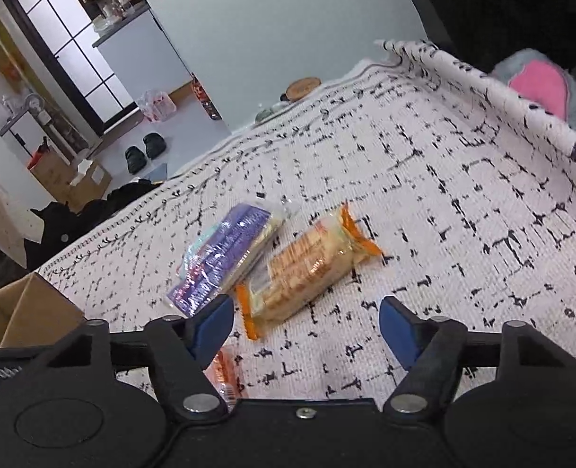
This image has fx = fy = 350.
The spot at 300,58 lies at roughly 1.23 m from the camera.
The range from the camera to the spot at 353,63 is 1.26 m.
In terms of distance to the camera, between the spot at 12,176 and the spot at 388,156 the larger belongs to the spot at 12,176.
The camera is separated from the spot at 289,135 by 0.38 m.
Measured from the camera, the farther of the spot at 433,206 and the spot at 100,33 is the spot at 100,33.
